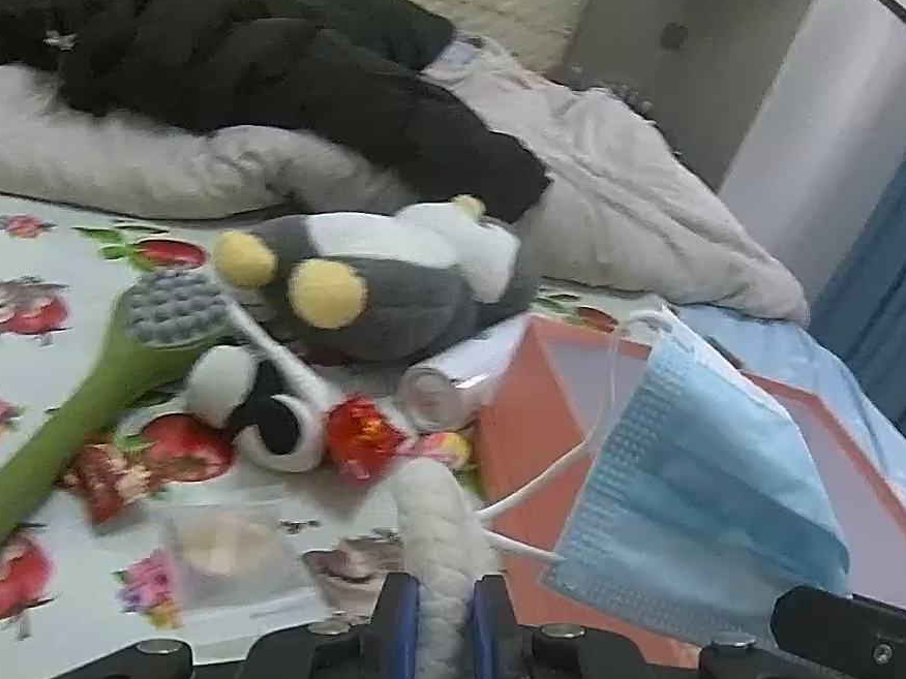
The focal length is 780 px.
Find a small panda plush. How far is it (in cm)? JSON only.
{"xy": [238, 392], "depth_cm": 50.3}
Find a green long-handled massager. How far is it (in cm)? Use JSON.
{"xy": [175, 312], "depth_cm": 54.3}
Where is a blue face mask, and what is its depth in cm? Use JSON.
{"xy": [703, 513], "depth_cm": 20.2}
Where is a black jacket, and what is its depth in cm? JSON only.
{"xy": [324, 56], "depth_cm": 76.6}
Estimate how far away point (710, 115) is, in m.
2.148
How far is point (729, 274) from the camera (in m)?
1.080
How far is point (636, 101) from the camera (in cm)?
224.8
